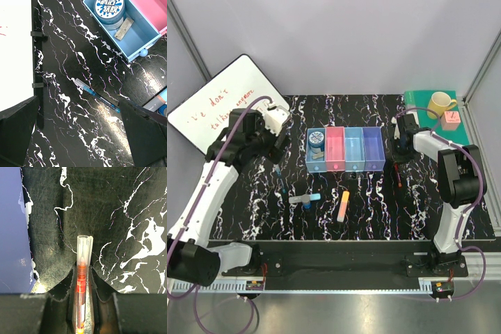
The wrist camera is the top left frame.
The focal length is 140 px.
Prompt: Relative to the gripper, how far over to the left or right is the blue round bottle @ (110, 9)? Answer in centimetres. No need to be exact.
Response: Right 6 centimetres.

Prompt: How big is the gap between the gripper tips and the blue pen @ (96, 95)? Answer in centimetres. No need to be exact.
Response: 22 centimetres.

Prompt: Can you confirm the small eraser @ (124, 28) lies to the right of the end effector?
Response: Yes.

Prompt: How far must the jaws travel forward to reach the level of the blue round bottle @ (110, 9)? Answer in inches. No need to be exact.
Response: 9 inches.

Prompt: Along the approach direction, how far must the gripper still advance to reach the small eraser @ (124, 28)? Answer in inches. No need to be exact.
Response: 9 inches.

